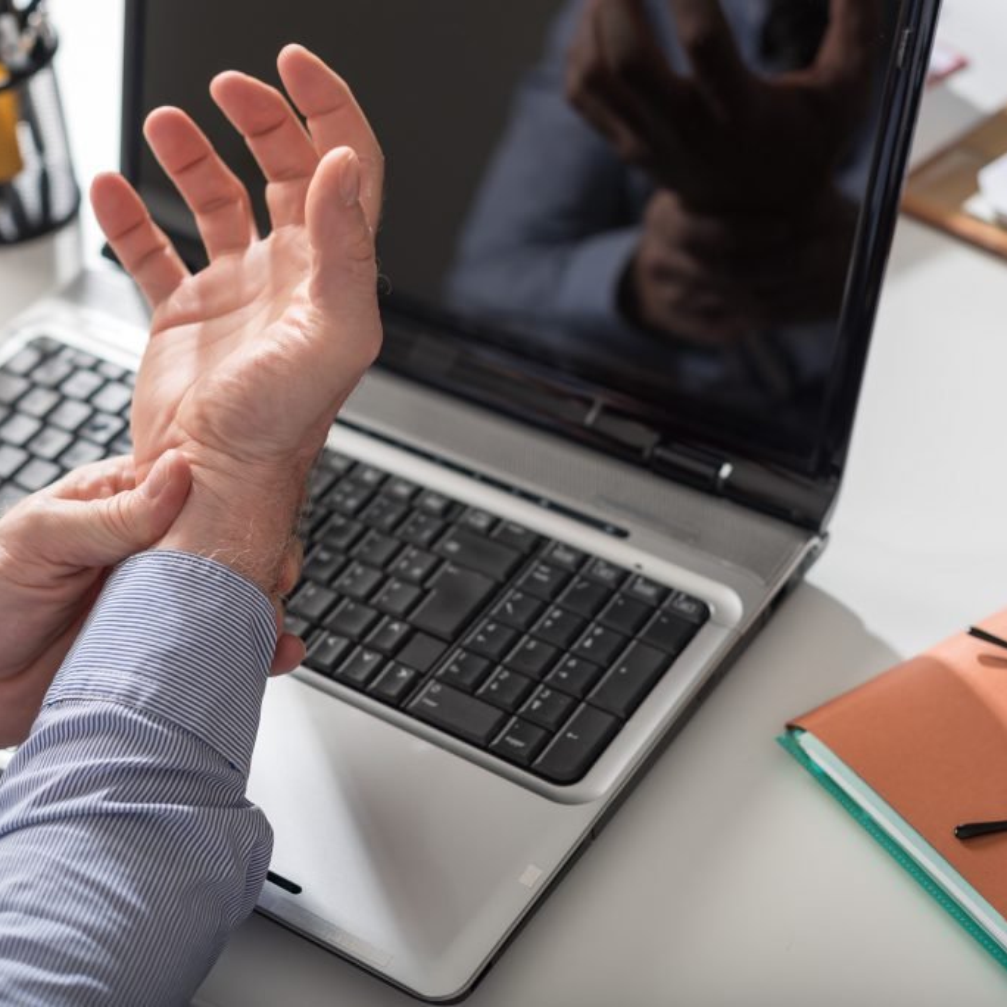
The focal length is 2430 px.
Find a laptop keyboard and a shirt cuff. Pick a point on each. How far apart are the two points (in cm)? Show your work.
Laptop keyboard: pixel (371, 573), depth ~ 109.5 cm
Shirt cuff: pixel (178, 649), depth ~ 95.7 cm
Difference in the image plane ~ 7.9 cm
Depth difference = 109.5 - 95.7 = 13.8 cm
Distance = sqrt(difference in the image plane**2 + depth difference**2) = sqrt(7.9**2 + 13.8**2) = 15.9 cm
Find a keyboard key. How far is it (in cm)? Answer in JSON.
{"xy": [457, 713], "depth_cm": 104.2}
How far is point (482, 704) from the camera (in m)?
1.044
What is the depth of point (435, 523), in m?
1.118
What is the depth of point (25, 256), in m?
1.335
